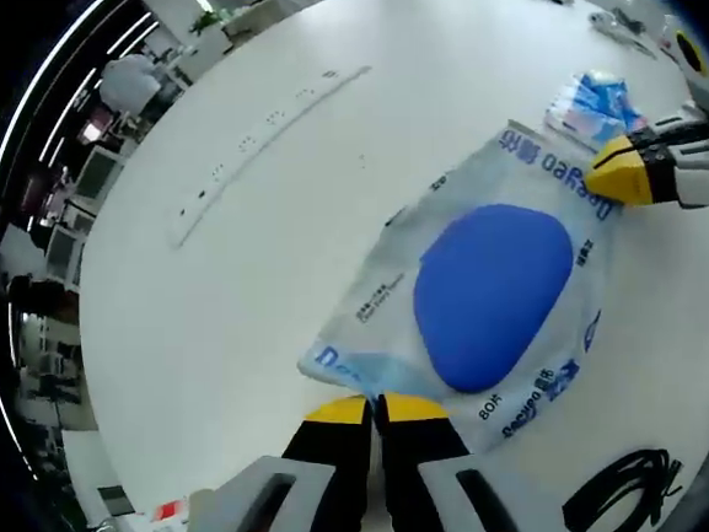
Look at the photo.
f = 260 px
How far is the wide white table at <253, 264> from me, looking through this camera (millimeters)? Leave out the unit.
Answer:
187
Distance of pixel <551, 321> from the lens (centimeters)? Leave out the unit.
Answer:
10.7
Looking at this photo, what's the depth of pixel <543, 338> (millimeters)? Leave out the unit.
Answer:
105
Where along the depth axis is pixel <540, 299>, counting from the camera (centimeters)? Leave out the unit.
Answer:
10.9
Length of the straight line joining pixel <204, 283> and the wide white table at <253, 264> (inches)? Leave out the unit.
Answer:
2.3
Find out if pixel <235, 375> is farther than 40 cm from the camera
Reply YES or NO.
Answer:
NO
